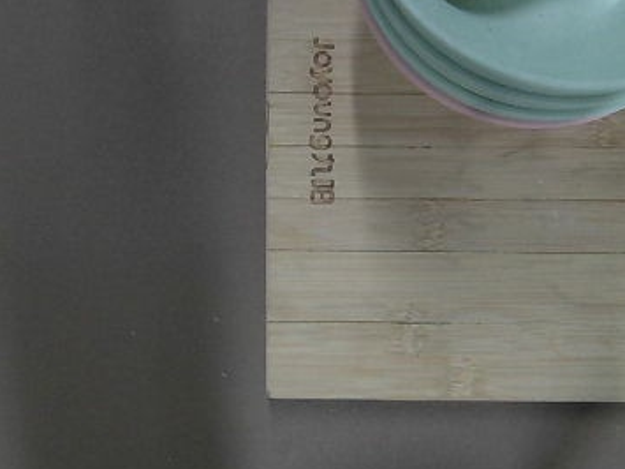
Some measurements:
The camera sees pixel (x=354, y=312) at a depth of 13.8 in.
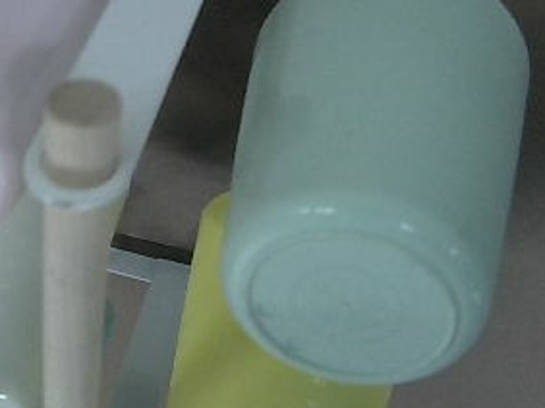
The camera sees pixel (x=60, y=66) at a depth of 7.8 in.
